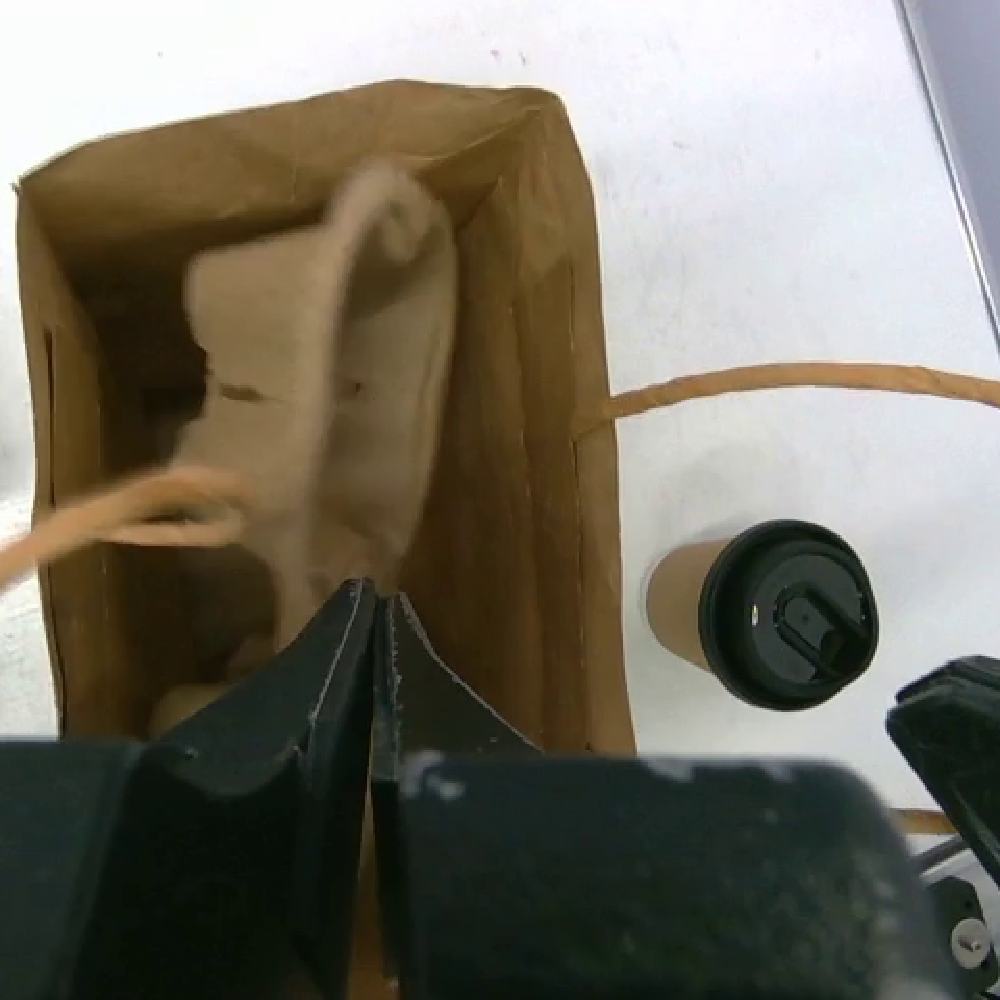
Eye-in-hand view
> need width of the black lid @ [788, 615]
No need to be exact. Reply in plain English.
83 millimetres or so.
